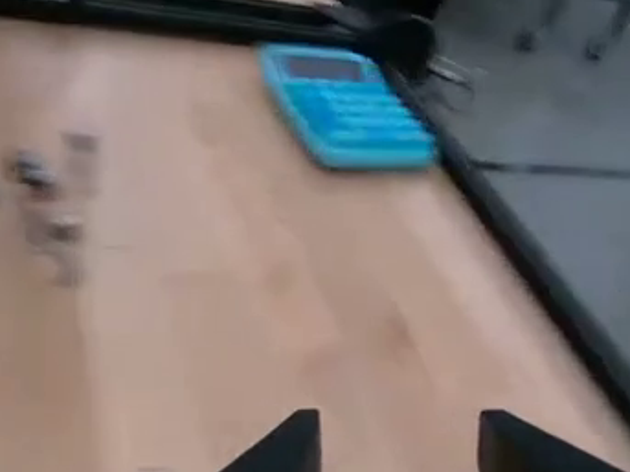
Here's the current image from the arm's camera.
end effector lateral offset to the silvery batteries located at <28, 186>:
left 6.8 inches
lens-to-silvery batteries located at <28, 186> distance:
12.0 inches
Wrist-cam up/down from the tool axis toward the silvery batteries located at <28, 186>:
up
